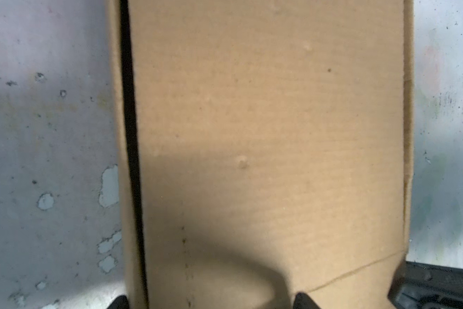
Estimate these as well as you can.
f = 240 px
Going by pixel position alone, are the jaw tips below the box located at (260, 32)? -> Yes.
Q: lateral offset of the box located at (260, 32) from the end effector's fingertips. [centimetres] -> 2.1 centimetres to the right.
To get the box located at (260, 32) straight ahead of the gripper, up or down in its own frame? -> Up.
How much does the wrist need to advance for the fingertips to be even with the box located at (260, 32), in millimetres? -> ~42 millimetres.
